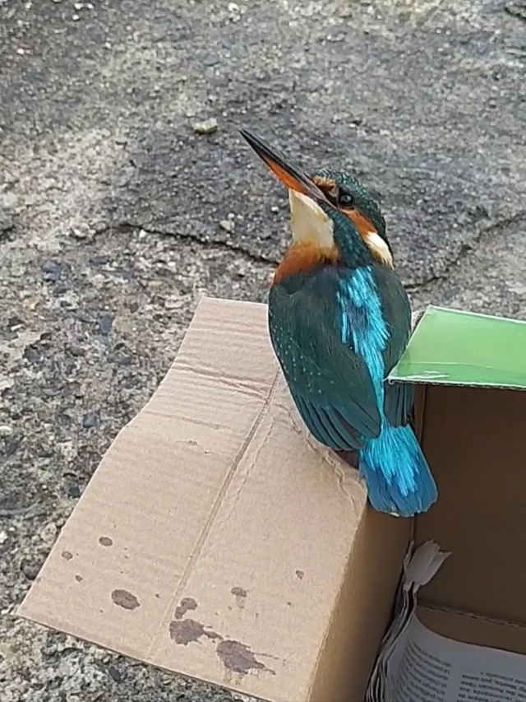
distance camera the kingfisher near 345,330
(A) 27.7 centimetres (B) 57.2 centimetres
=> B
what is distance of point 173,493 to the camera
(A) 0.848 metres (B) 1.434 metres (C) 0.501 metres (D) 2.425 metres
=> C
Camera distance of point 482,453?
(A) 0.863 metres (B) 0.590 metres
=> B
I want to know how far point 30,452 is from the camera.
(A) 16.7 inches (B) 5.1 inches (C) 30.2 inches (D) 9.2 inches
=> C
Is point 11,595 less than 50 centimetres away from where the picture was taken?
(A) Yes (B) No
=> B
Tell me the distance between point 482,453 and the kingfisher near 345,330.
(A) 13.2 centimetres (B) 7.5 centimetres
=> B
